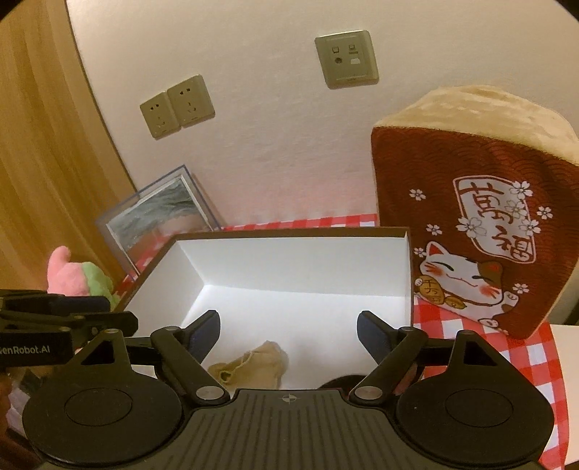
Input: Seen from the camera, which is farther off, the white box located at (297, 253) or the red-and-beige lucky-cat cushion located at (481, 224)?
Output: the white box
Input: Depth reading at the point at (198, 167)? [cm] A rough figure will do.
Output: 53cm
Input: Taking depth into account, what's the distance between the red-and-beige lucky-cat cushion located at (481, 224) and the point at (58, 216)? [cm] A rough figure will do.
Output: 68cm
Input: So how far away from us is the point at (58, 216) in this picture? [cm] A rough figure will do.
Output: 40cm
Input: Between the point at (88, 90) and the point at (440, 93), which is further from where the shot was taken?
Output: the point at (88, 90)
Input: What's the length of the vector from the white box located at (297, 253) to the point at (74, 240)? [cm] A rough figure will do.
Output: 48cm
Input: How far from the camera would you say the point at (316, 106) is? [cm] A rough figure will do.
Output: 40cm
